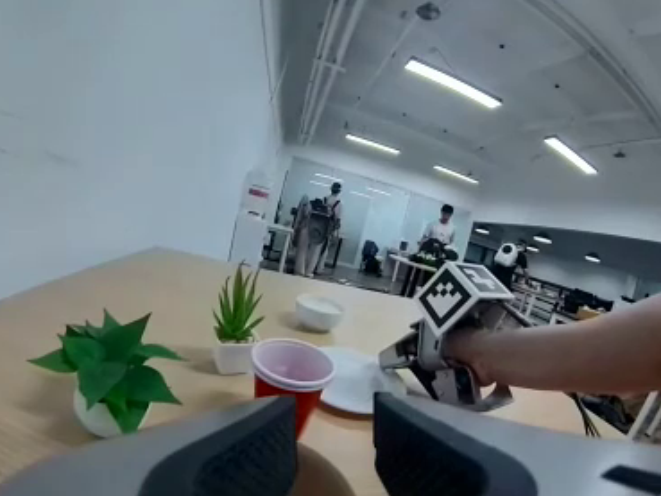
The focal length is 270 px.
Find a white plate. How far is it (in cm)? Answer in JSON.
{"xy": [357, 382], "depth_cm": 36.1}
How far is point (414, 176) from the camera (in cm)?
529.7
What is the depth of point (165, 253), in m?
0.781
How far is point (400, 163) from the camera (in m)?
5.257
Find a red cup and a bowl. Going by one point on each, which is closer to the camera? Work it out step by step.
Red cup: pixel (294, 369), depth ≈ 26.2 cm
Bowl: pixel (317, 314), depth ≈ 48.3 cm
Comparison: 26.2 < 48.3
Closer: red cup
